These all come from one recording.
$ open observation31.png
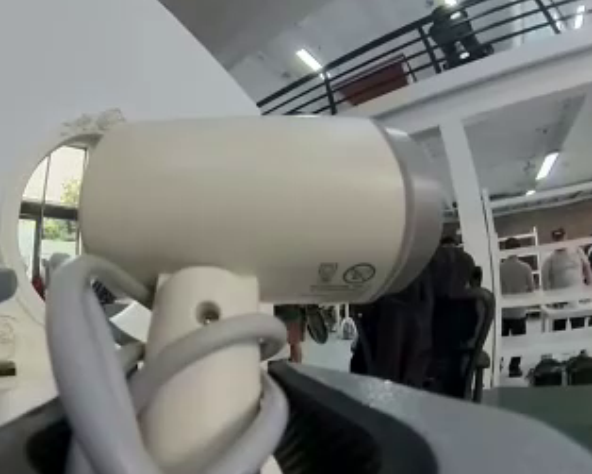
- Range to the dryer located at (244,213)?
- approx. 9.3 cm
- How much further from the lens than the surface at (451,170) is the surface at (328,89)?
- approx. 87.9 cm
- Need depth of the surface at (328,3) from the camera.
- approx. 379.1 cm
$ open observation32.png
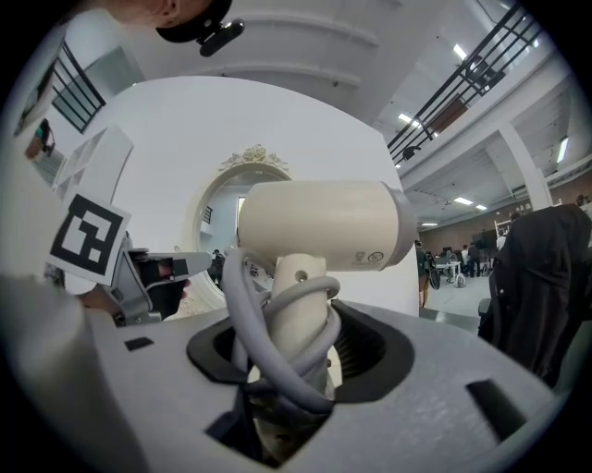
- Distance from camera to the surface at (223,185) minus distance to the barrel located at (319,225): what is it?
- approx. 47.3 cm
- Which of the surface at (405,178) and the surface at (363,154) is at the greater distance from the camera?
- the surface at (405,178)
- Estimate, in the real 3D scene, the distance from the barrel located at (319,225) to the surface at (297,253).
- approx. 2.5 cm
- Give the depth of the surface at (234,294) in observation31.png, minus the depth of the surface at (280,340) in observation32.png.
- 2.3 cm
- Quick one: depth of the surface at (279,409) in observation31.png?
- approx. 8.3 cm
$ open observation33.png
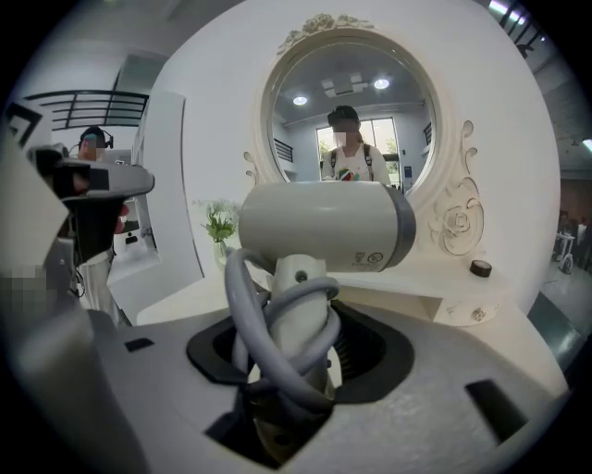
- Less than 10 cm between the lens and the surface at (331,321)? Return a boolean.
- true
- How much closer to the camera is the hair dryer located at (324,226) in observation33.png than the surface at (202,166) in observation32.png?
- 43.0 cm
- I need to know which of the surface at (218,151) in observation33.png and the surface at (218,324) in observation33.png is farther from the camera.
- the surface at (218,151) in observation33.png
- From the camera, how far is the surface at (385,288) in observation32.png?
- approx. 58.4 cm
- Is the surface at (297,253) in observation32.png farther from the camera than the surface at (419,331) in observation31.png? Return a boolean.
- false
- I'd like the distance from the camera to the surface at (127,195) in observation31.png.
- approx. 8.2 cm
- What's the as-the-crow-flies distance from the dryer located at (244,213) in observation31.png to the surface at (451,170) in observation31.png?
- approx. 297.6 cm
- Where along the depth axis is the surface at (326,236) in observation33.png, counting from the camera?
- approx. 9.3 cm
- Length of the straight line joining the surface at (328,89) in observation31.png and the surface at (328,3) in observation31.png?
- approx. 174.3 cm
